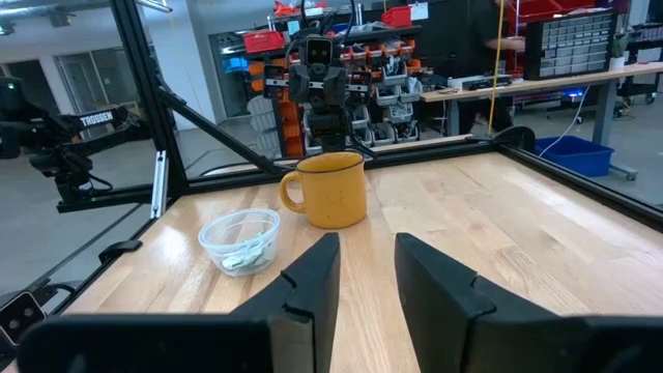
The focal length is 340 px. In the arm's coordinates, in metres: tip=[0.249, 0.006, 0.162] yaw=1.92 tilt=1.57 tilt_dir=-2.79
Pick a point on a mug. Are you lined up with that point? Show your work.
Mug: pixel (327, 174)
Spot straight below the gripper: below the picture
Gap right in the picture ≈ -0.033 m
Gap up in the picture ≈ 0.351 m
Picture right, in the arm's axes = (cos(yaw), sin(yaw)) = (cos(1.92), sin(1.92)) = (-0.342, 0.940)
Picture up, in the arm's axes = (-sin(yaw), cos(yaw)) = (-0.940, -0.342)
Move = gap right × picture right + gap up × picture up = -0.033 × (-0.342, 0.940) + 0.351 × (-0.940, -0.342) = (-0.319, -0.151) m
New position = tip + move = (0.249, 0.006) + (-0.319, -0.151) = (-0.070, -0.145) m
Length of the move = √((-0.319)² + (-0.151)²) = 0.353 m
Lined up (within 0.02 m)? 0.353 ≥ 0.02, so no
